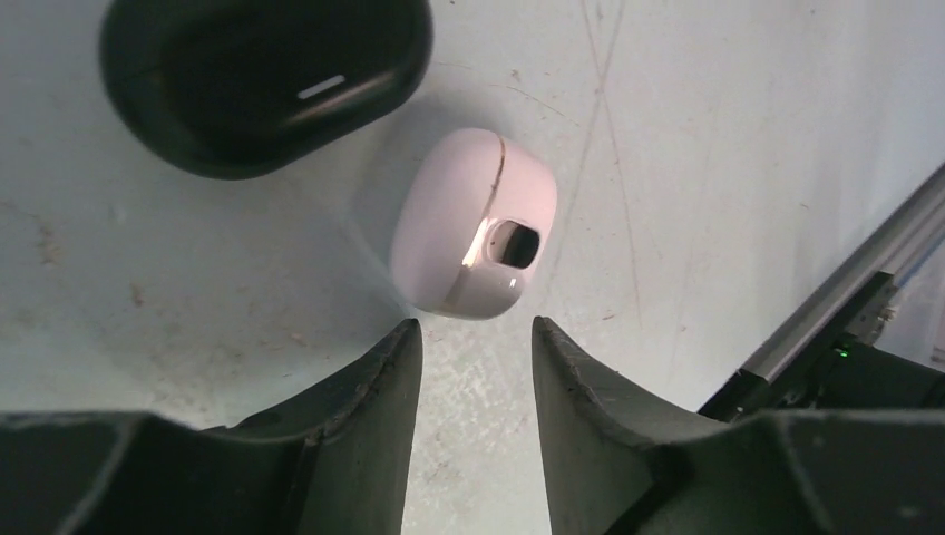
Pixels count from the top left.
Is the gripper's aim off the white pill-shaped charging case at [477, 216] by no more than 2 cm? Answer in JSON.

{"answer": false}

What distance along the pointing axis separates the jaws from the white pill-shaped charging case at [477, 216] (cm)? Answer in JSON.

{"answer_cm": 0.6}

